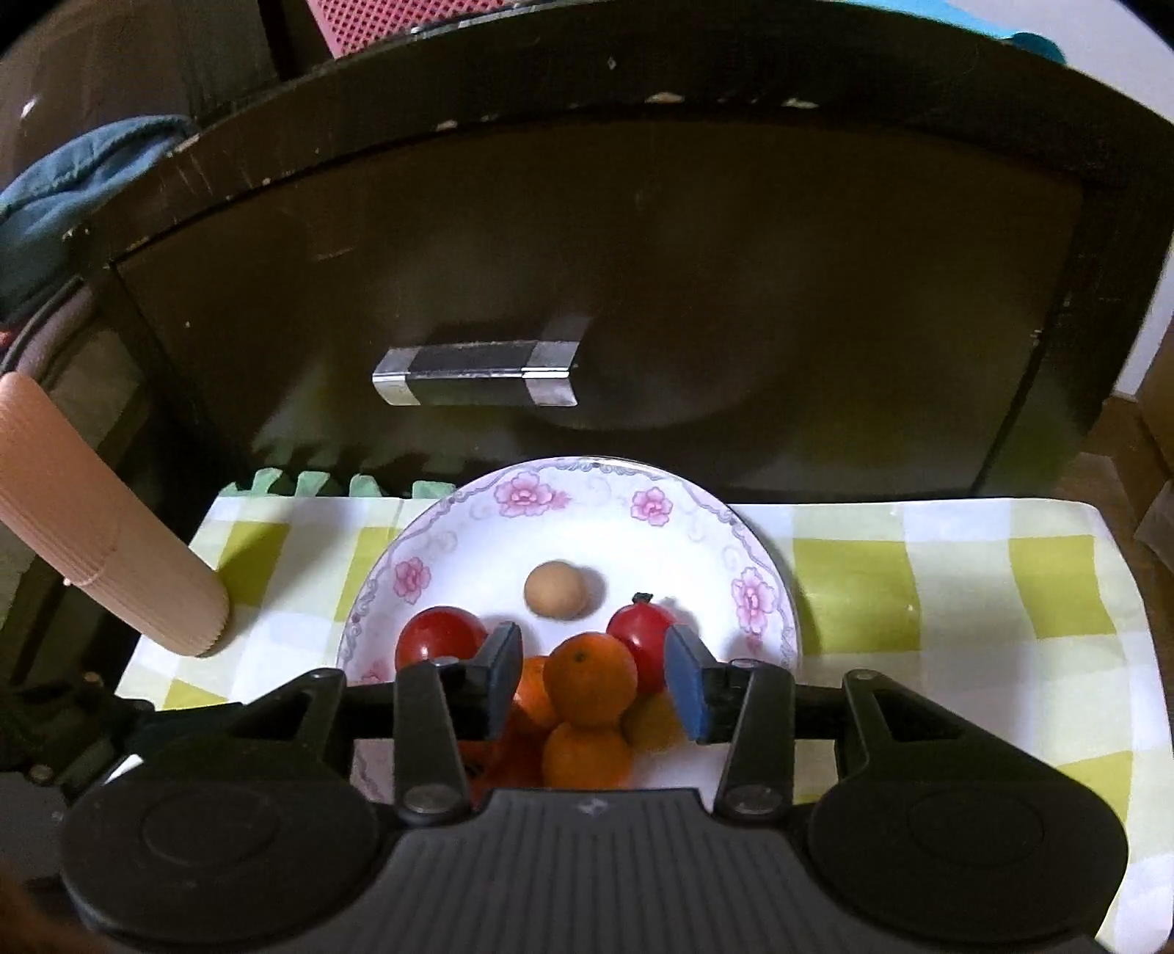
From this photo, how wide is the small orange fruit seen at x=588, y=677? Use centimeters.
Best guess: 3.2 cm.
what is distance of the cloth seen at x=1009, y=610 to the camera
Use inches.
The cloth seen at x=1009, y=610 sits about 7.6 in away.
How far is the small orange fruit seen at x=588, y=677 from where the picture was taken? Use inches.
Approximately 7.0 in.
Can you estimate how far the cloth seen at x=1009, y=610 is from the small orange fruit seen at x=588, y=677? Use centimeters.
They're about 19.2 cm apart.
